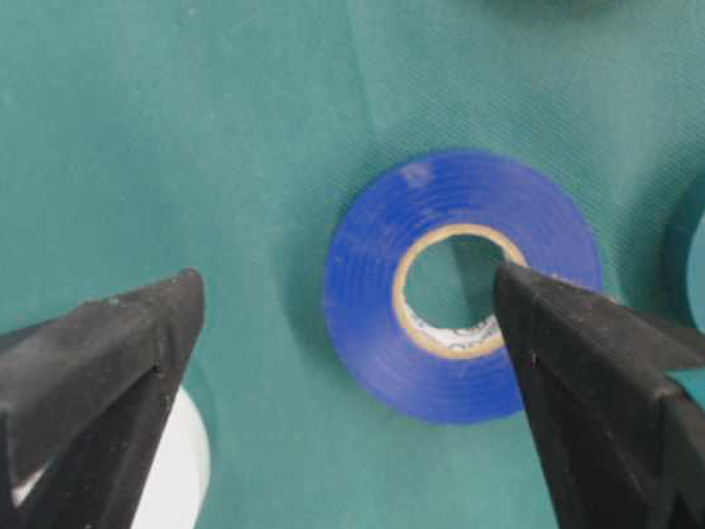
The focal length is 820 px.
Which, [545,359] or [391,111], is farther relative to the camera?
[391,111]

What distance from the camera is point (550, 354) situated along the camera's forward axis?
5.12 inches

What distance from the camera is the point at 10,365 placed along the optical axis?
0.348 feet

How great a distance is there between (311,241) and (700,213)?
10.5 centimetres

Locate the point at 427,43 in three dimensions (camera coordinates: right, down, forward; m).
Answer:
(0.020, -0.060, 0.224)

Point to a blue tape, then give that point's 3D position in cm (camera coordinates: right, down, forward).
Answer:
[462,285], at (3.1, 0.6, 23.6)

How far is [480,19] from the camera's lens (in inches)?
8.77

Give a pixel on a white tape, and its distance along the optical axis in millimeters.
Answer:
(178, 472), 227 millimeters

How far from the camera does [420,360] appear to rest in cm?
22.3

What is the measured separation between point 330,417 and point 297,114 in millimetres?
89

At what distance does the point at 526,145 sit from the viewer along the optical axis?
22.9 cm

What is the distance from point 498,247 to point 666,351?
0.409 feet

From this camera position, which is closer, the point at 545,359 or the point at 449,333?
the point at 545,359

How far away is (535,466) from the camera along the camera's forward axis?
0.248 meters

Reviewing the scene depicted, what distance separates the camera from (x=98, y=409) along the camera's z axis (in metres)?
0.118

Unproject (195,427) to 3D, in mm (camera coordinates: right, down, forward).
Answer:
(-46, 47, 237)

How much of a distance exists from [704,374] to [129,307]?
8.7 centimetres

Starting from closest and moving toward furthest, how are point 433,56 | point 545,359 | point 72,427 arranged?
point 72,427 → point 545,359 → point 433,56

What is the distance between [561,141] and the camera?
0.752 ft
